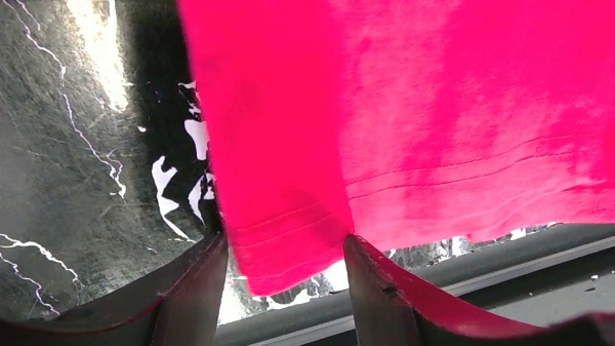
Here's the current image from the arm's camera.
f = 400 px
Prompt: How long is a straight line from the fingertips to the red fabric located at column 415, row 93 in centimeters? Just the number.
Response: 7.0

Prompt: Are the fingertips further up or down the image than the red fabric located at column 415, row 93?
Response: down

